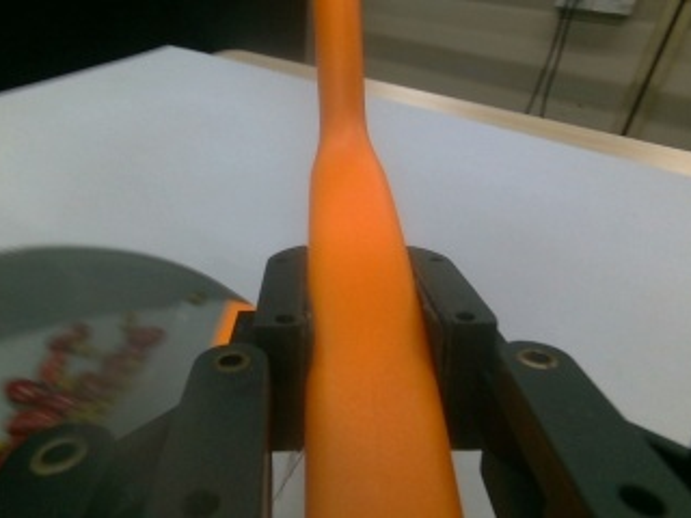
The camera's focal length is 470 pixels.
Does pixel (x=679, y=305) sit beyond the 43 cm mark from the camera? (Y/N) N
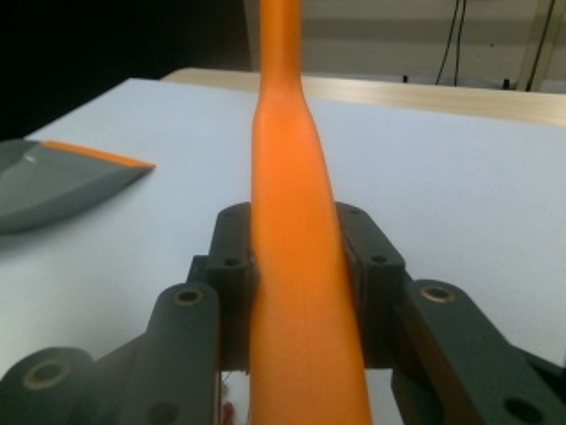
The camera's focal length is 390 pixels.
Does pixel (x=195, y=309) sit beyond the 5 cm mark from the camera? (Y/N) Y
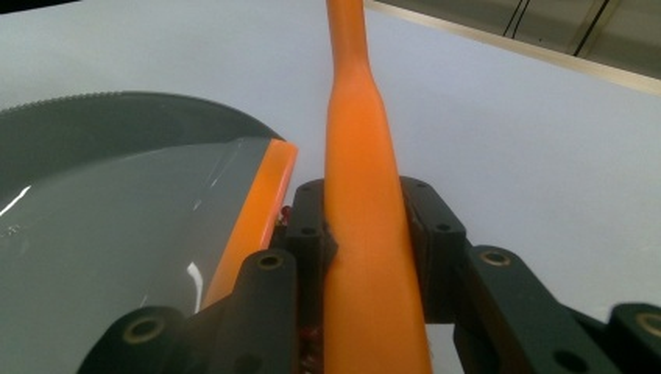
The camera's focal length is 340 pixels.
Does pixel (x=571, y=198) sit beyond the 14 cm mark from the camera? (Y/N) Y
